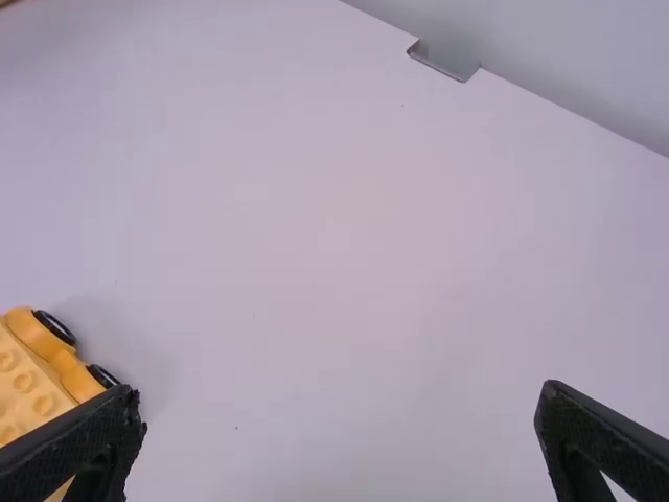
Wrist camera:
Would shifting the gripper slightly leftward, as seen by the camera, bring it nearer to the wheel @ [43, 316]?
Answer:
yes
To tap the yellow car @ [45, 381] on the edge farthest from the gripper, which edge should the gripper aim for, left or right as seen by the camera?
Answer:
left
